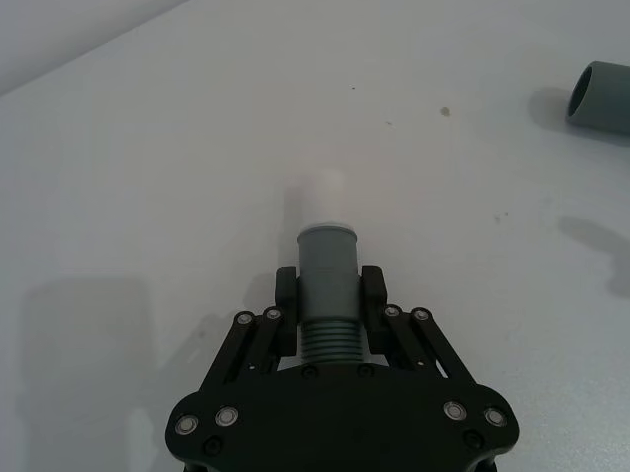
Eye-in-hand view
- If you stretched a string from the point at (78, 373) straight to the point at (614, 119), how long would it be? Use mm. No need to be exact. Answer in JSON.
- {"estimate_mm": 255}
- If you stretched a string from the point at (395, 310) straight to the point at (516, 248), how long would it be? Use mm. No need to be exact. Answer in JSON.
- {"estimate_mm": 65}
- If you stretched a string from the point at (250, 231) straight to the point at (316, 379), how long would it be? Use mm. No need to be exact. Answer in JSON.
- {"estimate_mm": 78}
- Please tell me the depth of the point at (250, 231) as seen from the camera. Use mm. No need to be exact. Answer in JSON.
- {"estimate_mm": 168}
